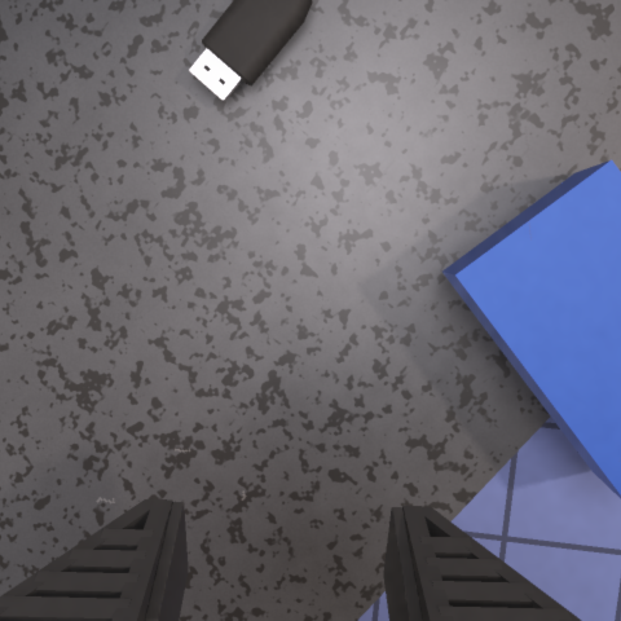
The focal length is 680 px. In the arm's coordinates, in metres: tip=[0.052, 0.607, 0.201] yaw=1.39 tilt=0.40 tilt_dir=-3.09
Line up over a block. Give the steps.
Block: pixel (616, 333)
Where the gripper would land: (320, 406)
Gap right in the image ≈ 0.082 m
Gap up in the image ≈ 0.031 m
Image right, in the arm's axes = (cos(yaw), sin(yaw)) = (cos(1.39), sin(1.39)) = (0.180, 0.984)
Image up, in the arm's axes = (-sin(yaw), cos(yaw)) = (-0.984, 0.180)
Move = gap right × image right + gap up × image up = 0.082 × (0.180, 0.984) + 0.031 × (-0.984, 0.180) = (-0.016, 0.086) m
Goal = tip + move = (0.052, 0.607) + (-0.016, 0.086) = (0.036, 0.693) m
Length of the move = √((-0.016)² + 0.086²) = 0.087 m
Lined up before moving (within 0.02 m)? 0.087 ≥ 0.02, so no
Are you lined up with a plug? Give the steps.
Plug: pixel (246, 42)
Where the gripper would land: (320, 406)
Gap right in the image ≈ -0.025 m
Gap up in the image ≈ 0.113 m
Image right, in the arm's axes = (cos(yaw), sin(yaw)) = (cos(1.39), sin(1.39)) = (0.180, 0.984)
Image up, in the arm's axes = (-sin(yaw), cos(yaw)) = (-0.984, 0.180)
Move = gap right × image right + gap up × image up = -0.025 × (0.180, 0.984) + 0.113 × (-0.984, 0.180) = (-0.116, -0.004) m
Goal = tip + move = (0.052, 0.607) + (-0.116, -0.004) = (-0.064, 0.603) m
Length of the move = √((-0.116)² + (-0.004)²) = 0.116 m
Lined up (within 0.02 m)? 0.116 ≥ 0.02, so no
